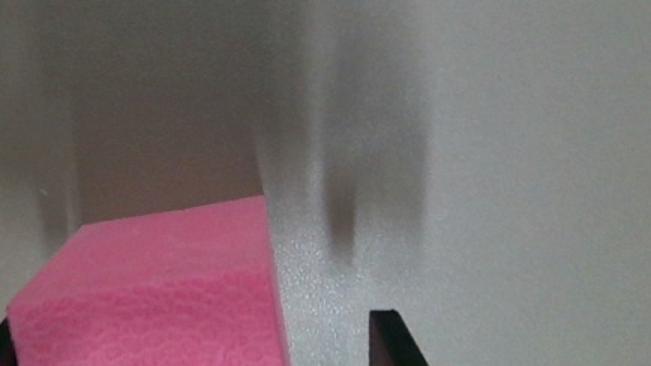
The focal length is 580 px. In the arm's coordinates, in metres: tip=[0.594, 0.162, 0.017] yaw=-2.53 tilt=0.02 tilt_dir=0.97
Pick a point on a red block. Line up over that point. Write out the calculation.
Red block: pixel (159, 345)
Going straight down, the gripper lands at: (205, 320)
Error right in the picture ≈ -0.007 m
Error up in the picture ≈ 0.012 m, ignoring height (the point only appears below the landing spot because of the viewpoint)
Picture right, in the arm's axes = (cos(yaw), sin(yaw)) = (cos(-2.53), sin(-2.53)) = (-0.819, -0.574)
Picture up, in the arm's axes = (-sin(yaw), cos(yaw)) = (0.574, -0.819)
Move = error right × picture right + error up × picture up = -0.007 × (-0.819, -0.574) + 0.012 × (0.574, -0.819) = (0.013, -0.006) m
New position = tip + move = (0.594, 0.162) + (0.013, -0.006) = (0.607, 0.156) m
Length of the move = √(0.013² + (-0.006)²) = 0.014 m
Lined up already (within 0.02 m)? 0.014 < 0.02, so yes
